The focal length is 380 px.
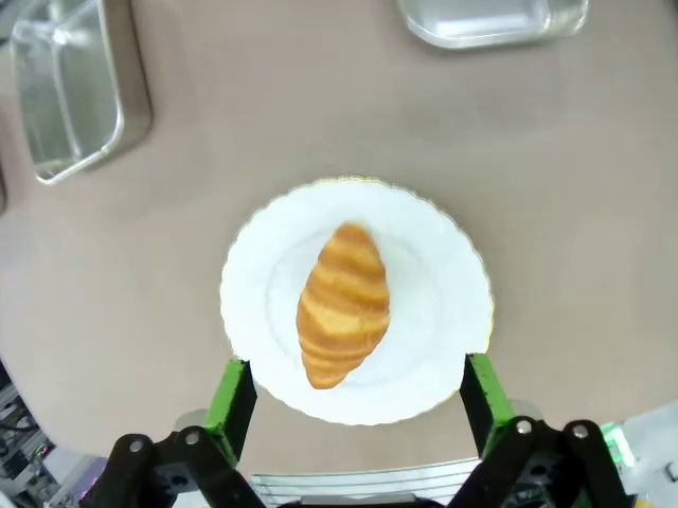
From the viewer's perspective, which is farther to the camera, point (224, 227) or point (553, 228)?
point (224, 227)

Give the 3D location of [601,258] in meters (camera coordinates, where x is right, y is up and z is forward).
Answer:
(0.216, 0.002, 0.265)

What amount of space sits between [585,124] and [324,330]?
0.25 metres

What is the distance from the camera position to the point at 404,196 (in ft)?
0.86

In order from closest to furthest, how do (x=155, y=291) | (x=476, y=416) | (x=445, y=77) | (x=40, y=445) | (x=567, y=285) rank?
(x=476, y=416) < (x=445, y=77) < (x=567, y=285) < (x=155, y=291) < (x=40, y=445)

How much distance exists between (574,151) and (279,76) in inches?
9.13

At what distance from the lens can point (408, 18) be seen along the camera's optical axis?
0.23 meters

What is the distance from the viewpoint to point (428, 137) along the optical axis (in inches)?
10.30

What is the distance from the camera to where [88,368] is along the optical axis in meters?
0.40

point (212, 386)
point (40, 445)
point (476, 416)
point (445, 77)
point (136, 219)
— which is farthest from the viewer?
point (40, 445)

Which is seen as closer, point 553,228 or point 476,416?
point 476,416

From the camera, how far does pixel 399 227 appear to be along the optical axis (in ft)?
0.90

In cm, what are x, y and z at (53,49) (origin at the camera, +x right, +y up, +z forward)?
(-29.3, 21.8, 26.6)

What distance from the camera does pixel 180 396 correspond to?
0.38 m

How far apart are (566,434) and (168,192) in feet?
1.06

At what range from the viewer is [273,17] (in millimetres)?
248

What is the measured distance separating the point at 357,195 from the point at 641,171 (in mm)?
238

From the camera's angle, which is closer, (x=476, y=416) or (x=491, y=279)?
(x=476, y=416)

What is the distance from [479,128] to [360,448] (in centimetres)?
31.9

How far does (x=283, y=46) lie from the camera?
0.26 m

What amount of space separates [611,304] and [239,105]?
0.35m

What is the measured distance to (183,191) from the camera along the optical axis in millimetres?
303

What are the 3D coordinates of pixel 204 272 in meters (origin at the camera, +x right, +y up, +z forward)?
(-0.119, -0.010, 0.323)
